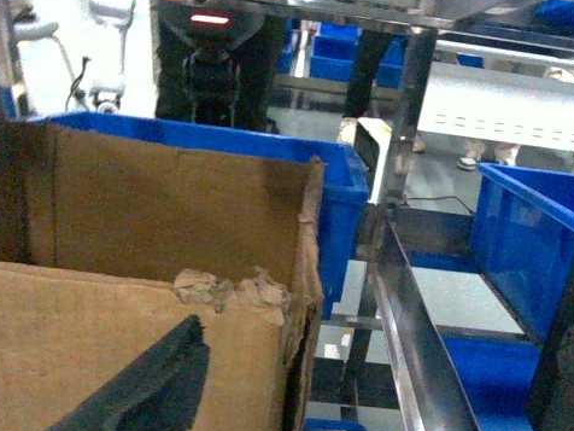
Question: displacement to the steel rail at (427, 372), fingertip origin, gripper axes
(Unit: millimeters) Roughly is fine.
Answer: right by 75 mm, down by 301 mm, forward by 266 mm

Question: How far is the box at (66, 324) displaced sideways from the gripper fingers, in millimeters? Roughly is fine.
Answer: left by 127 mm

Question: How far is the box at (66, 324) from where the picture was taken, in millimeters? Roughly is fine.
Answer: 206 mm

